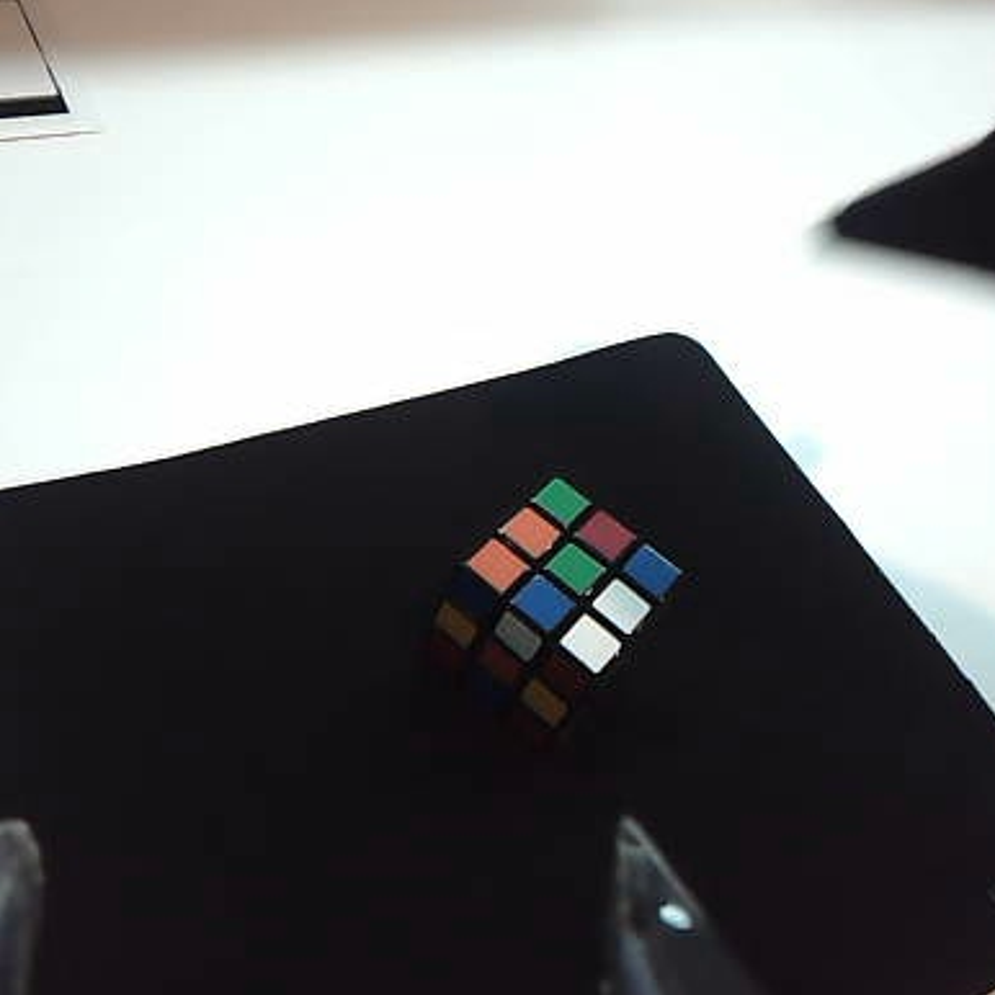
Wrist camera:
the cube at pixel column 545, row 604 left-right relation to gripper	right
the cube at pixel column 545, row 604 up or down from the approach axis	down
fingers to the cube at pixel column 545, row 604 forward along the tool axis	232 mm
